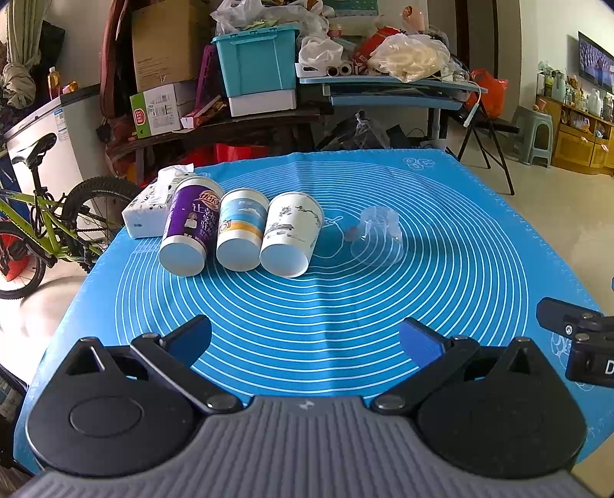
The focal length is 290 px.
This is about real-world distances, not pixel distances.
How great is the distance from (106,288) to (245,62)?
3.016 feet

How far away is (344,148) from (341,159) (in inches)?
19.20

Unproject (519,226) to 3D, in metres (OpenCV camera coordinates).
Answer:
(0.307, -0.036, 0.330)

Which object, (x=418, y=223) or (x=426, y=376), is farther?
(x=418, y=223)

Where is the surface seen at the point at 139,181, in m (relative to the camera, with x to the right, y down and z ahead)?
(-0.737, -0.310, 1.081)

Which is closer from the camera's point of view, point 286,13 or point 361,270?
point 361,270

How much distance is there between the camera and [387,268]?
0.951 ft

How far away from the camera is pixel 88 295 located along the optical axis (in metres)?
0.284

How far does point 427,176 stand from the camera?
0.472m

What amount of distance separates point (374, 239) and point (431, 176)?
10.60 inches

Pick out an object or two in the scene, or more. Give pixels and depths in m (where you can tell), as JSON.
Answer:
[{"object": "clear plastic cup", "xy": [378, 239]}, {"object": "bicycle", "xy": [42, 226]}, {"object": "blue mat", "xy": [307, 306], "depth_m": 0.258}, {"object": "white tissue pack", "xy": [153, 207], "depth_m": 0.349}]

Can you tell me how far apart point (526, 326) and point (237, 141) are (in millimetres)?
1152

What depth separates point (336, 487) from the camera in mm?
37

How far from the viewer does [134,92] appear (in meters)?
0.927

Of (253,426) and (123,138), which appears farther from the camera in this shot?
(123,138)

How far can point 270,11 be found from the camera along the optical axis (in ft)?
2.526

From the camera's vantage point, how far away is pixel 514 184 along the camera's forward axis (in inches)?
55.68

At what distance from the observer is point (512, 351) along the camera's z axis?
7.2 centimetres
